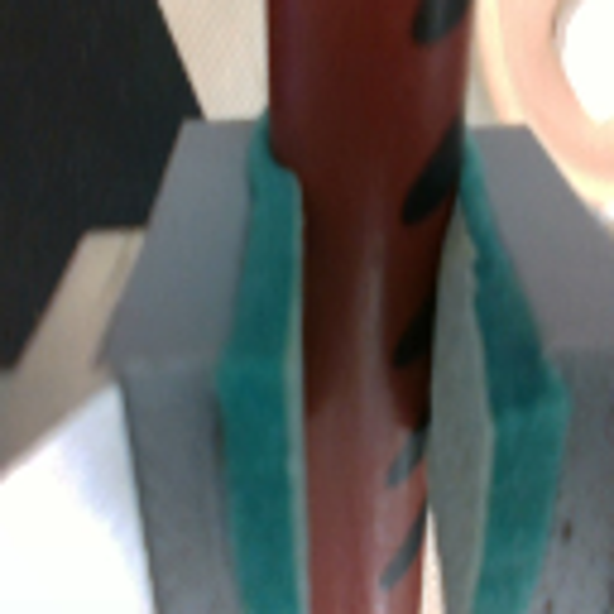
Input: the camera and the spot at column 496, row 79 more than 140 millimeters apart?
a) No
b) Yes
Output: b
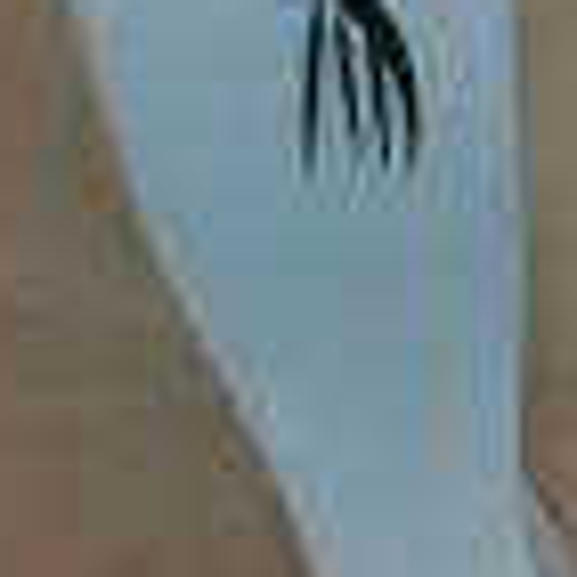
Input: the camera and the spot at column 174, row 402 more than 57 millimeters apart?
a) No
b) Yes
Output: b
